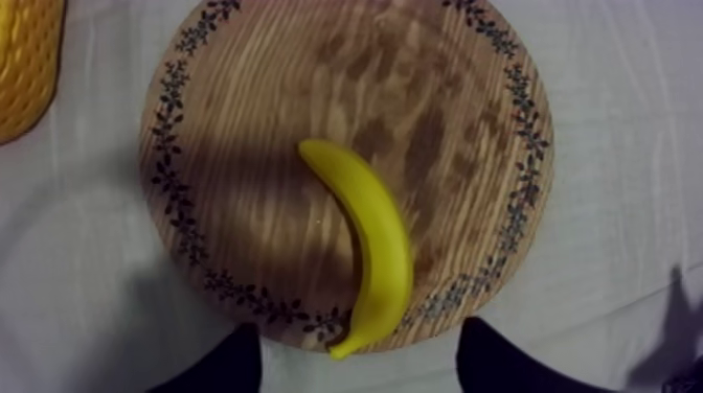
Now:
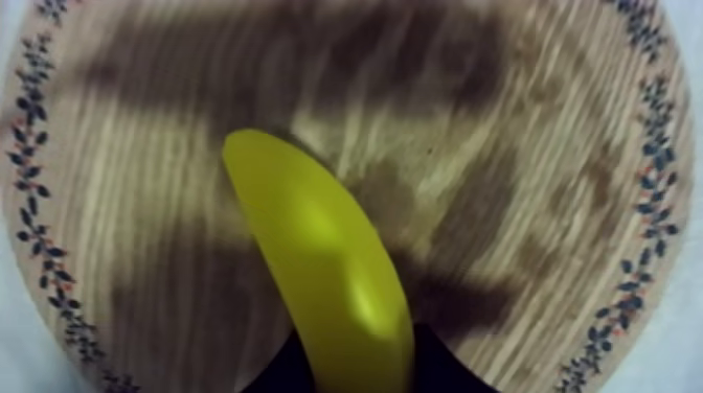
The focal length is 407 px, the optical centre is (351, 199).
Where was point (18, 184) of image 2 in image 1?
[156, 147]
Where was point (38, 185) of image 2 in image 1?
[172, 146]
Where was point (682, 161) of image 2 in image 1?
[540, 106]
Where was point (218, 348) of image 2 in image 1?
[290, 236]
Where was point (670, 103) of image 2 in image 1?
[525, 77]
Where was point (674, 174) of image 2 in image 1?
[536, 113]
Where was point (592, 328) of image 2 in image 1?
[509, 205]
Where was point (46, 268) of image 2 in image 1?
[172, 199]
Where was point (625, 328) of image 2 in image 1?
[532, 205]
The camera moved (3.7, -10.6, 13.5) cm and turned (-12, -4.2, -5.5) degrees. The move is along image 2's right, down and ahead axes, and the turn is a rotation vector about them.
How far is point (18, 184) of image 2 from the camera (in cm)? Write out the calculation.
In image 1: (156, 147)
Lens distortion: too large to triangulate
Estimated depth ≈ 14.7 cm
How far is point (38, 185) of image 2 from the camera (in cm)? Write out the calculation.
In image 1: (172, 146)
Lens distortion: too large to triangulate
Estimated depth ≈ 14.8 cm
